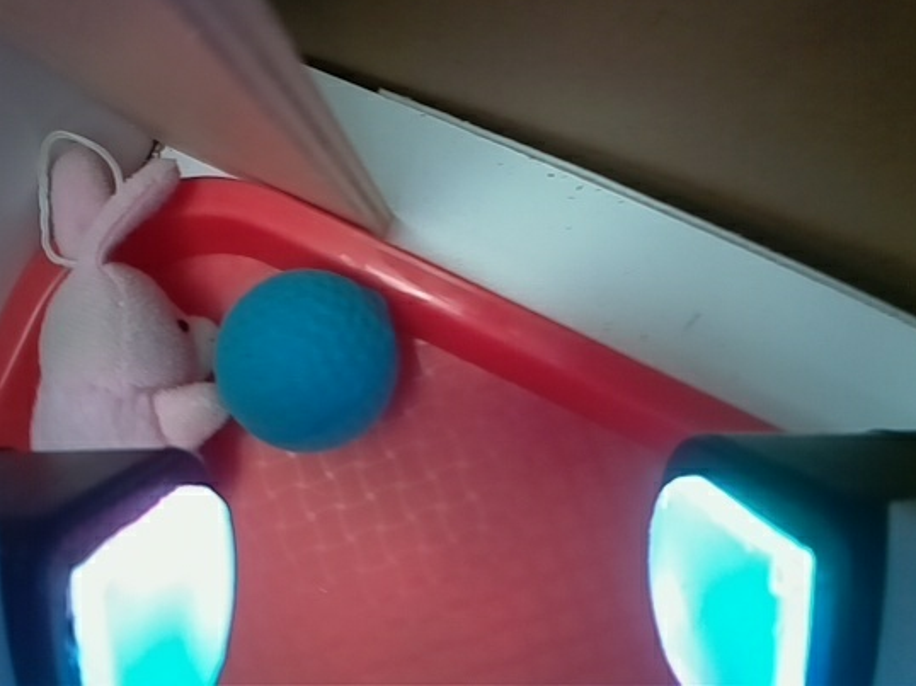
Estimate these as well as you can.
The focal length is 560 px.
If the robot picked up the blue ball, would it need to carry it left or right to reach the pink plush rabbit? left
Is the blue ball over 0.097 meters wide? no
